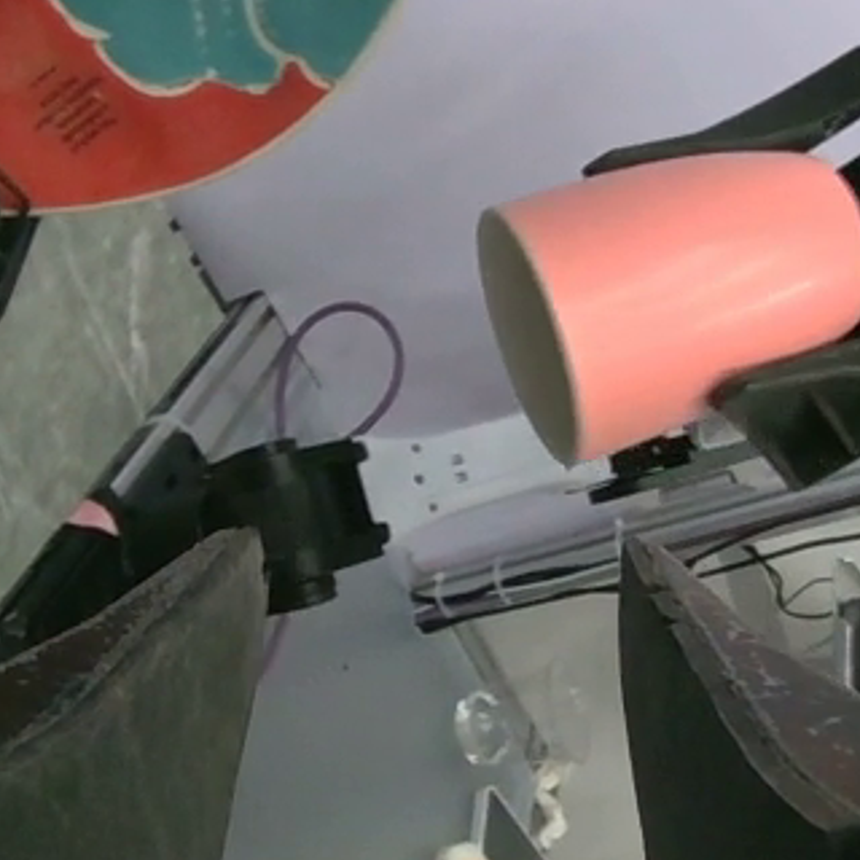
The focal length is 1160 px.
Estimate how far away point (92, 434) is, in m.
0.674
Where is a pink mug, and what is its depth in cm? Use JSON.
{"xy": [675, 270], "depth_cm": 31.5}
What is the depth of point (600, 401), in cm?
31.6
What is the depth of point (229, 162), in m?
0.278
